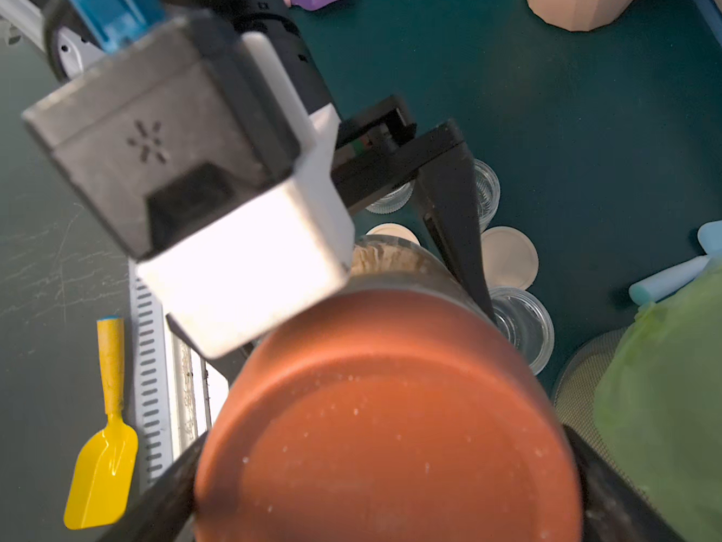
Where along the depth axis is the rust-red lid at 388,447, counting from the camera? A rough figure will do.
Seen from the camera, the rust-red lid at 388,447 lies at a depth of 7 centimetres.
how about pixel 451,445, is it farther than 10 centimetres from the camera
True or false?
False
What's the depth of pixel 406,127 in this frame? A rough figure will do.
The photo places pixel 406,127 at a depth of 14 centimetres.
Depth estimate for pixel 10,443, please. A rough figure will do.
From the lens, pixel 10,443 is about 46 centimetres away.
